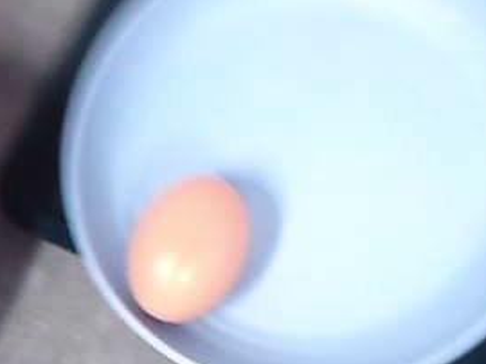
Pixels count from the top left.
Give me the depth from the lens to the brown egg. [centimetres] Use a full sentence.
The distance from the camera to the brown egg is 30.2 cm.
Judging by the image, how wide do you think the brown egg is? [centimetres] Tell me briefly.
The estimated width of the brown egg is 4.6 cm.
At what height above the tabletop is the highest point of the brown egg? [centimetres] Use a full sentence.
Measured up from the tabletop, the highest point of the brown egg is at 4.6 cm.
